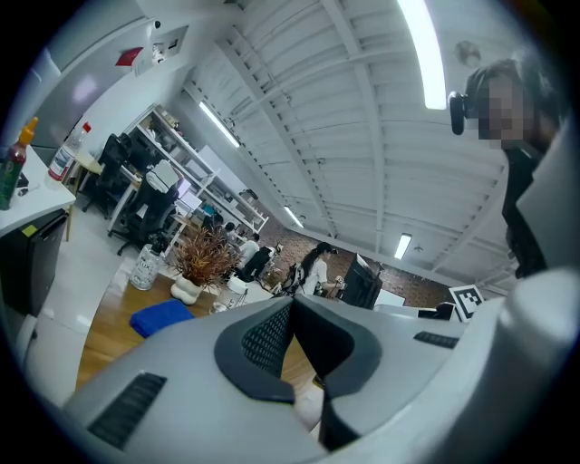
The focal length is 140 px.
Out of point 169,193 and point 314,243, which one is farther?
point 314,243

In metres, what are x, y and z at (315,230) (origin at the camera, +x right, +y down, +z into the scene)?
(0.851, 0.014, 4.618)

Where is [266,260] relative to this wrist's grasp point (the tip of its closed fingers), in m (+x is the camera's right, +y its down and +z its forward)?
(-0.495, 0.563, 2.602)

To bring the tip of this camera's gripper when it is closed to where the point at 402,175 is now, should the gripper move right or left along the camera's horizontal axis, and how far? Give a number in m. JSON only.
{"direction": "right", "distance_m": 1.655}

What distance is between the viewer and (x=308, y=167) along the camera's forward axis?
2578 millimetres

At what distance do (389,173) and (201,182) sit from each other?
3454 mm

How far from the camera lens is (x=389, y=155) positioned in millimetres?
1505

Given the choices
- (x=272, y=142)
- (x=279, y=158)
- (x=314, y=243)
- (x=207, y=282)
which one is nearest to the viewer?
(x=207, y=282)

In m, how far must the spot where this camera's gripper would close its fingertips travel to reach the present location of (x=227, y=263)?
0.38

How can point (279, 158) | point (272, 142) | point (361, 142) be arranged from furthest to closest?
point (279, 158) > point (272, 142) > point (361, 142)

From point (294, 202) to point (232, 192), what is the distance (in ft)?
6.16

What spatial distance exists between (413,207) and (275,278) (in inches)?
158.13

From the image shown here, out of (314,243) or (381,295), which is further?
(314,243)

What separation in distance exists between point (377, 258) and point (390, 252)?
413 millimetres

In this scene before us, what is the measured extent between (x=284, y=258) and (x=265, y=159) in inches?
120.54

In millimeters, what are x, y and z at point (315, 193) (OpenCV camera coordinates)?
(578, -855, 3085)

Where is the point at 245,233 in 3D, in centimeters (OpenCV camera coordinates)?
(-128.4, 8.8, 372.7)

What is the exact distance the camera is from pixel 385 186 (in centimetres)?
196.7

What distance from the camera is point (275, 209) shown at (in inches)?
183.11

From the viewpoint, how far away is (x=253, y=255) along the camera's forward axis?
2584 millimetres

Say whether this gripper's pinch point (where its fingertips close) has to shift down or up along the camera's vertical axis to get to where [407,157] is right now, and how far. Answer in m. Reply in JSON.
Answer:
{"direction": "up", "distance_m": 1.027}

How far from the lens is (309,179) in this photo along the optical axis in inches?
110.20

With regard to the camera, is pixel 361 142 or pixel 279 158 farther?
pixel 279 158

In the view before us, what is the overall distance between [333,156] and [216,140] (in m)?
2.84

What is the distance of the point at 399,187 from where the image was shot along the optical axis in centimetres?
181.9

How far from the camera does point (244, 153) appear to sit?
2.99 metres

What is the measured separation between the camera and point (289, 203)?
4.44 meters
